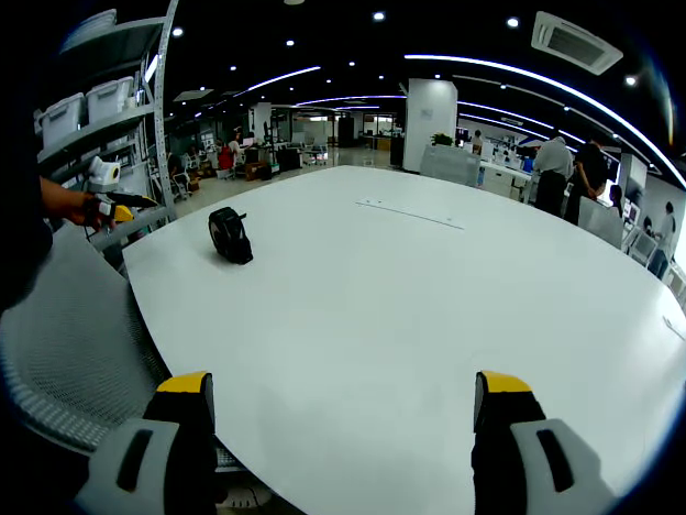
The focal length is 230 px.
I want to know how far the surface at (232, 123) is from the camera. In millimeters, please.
Approximately 5218 millimeters.
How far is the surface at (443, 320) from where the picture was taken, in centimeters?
About 25.9 centimeters.
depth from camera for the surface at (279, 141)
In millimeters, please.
Close to 5191 millimeters.
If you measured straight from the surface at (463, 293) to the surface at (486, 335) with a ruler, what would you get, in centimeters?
About 8.2 centimeters, straight-line.
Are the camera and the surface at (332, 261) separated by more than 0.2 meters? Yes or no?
yes
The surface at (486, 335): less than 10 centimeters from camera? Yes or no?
no
